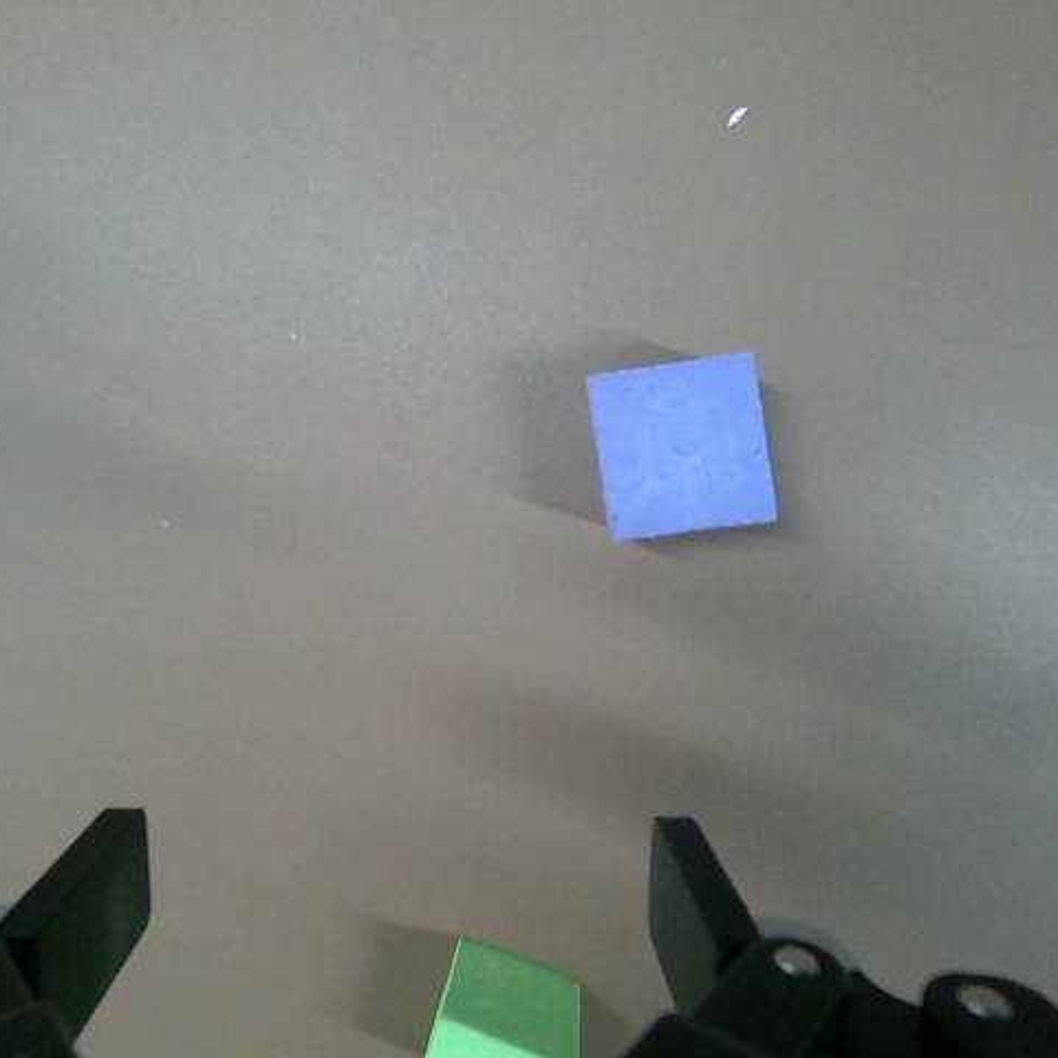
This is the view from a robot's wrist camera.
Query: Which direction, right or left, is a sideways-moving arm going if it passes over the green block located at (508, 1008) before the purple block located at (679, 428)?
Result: Right.
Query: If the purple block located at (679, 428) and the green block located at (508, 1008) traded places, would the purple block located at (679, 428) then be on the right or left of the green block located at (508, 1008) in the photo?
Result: Left.
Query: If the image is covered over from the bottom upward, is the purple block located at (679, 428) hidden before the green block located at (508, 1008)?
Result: No.
